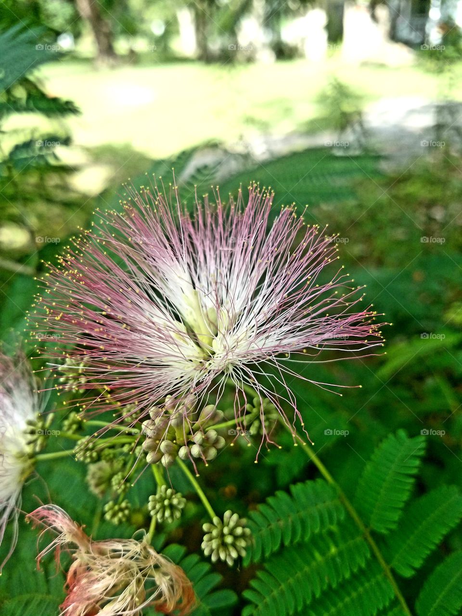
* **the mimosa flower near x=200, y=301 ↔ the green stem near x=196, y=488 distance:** 0.03 meters
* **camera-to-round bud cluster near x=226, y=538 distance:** 0.08 meters
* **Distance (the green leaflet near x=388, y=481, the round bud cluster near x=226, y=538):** 0.03 meters
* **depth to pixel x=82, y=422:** 0.09 meters
